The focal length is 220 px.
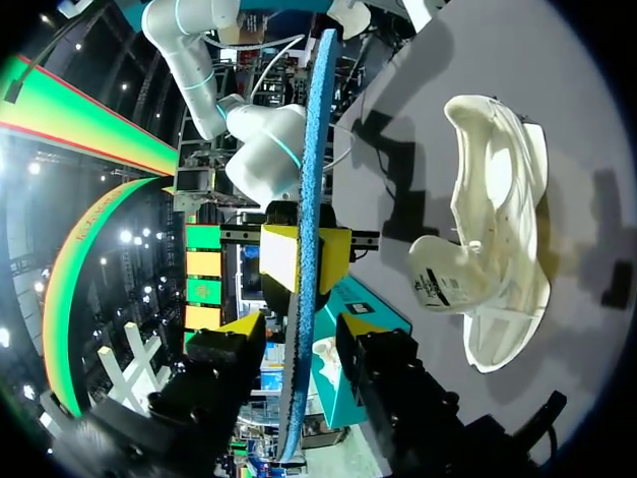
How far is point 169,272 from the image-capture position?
19.125 ft

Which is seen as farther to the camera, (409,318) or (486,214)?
(409,318)

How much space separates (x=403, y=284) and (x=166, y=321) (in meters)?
7.800

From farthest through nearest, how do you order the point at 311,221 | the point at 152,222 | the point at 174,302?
the point at 174,302 → the point at 152,222 → the point at 311,221

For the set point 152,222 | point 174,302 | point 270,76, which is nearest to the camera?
point 270,76

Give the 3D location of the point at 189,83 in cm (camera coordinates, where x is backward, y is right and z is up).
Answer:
(-33.8, -30.0, 36.6)

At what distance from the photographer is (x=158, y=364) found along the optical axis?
4481 millimetres

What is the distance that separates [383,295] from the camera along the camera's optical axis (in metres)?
0.487

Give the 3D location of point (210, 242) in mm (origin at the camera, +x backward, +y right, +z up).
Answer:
(-6413, -3506, -124)

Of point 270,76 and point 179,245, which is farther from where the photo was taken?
point 179,245

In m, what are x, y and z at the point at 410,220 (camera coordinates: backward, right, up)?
(-0.396, 0.182, 0.036)

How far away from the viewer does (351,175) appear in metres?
0.711

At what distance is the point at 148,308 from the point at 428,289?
7.215m

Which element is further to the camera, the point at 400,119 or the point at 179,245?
the point at 179,245

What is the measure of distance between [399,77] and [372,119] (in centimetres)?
16.8

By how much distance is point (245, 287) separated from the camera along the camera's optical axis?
251.29 inches

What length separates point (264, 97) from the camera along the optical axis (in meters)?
2.199

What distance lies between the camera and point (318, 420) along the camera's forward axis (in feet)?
6.975

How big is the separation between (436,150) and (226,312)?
740.5 centimetres

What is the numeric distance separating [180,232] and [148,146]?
343.0 cm

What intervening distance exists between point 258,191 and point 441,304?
29.4 cm

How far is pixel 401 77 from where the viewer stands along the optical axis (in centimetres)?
36.3

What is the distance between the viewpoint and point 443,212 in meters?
0.304
